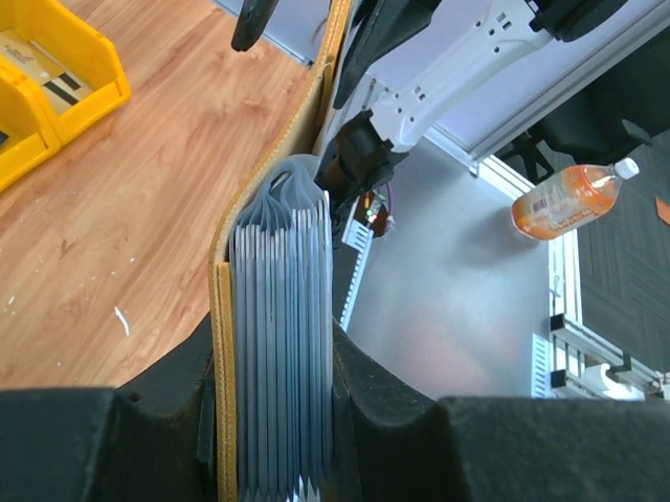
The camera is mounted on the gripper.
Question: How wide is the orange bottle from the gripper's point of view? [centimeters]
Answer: about 9.6 cm

